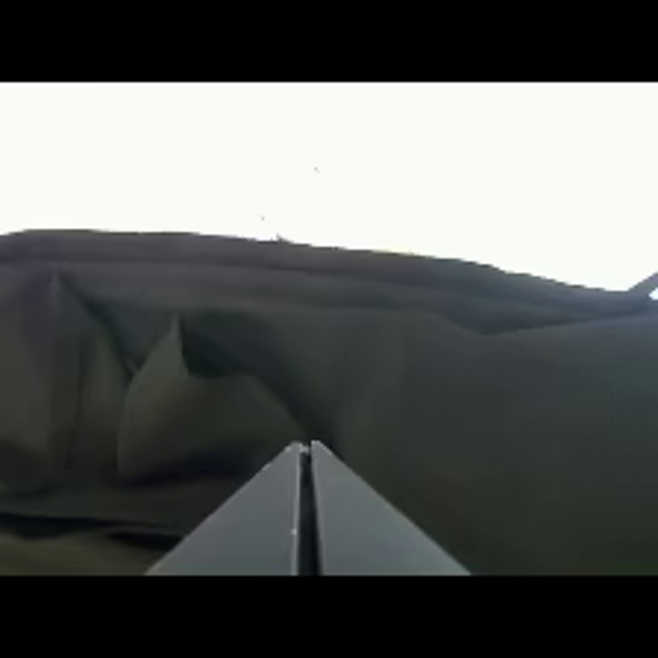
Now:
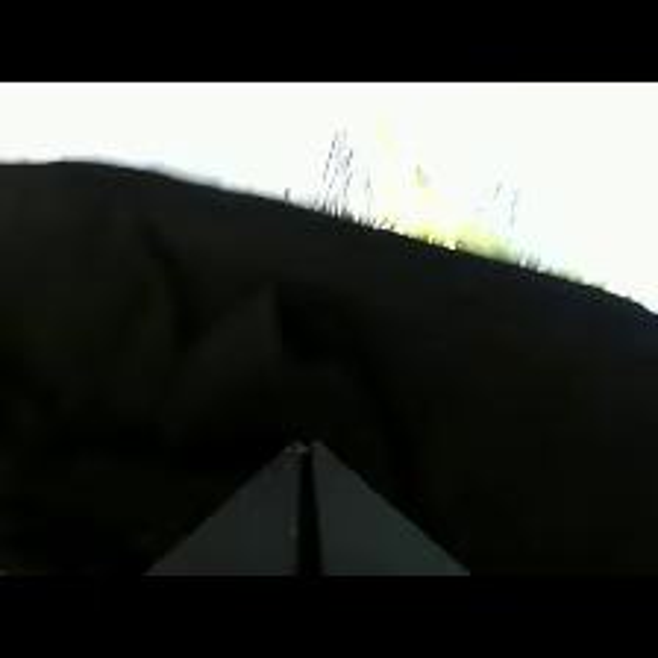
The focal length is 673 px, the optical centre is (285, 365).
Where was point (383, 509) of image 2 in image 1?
on the gripper
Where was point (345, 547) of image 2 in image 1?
on the gripper
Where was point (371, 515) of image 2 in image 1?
on the gripper
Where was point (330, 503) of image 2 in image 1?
on the gripper
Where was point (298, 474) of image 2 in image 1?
on the gripper
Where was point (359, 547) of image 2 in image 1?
on the gripper
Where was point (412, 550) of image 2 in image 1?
on the gripper
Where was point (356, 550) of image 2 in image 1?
on the gripper
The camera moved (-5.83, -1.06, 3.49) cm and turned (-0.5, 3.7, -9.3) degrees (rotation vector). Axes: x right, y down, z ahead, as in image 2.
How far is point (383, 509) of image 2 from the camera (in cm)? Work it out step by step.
Same point in image 1: it moves with the camera, so can't triangulate
Depth by eye ≈ 12.5 cm
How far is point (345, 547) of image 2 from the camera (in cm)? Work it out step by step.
Same point in image 1: it moves with the camera, so can't triangulate
Depth by eye ≈ 11.4 cm
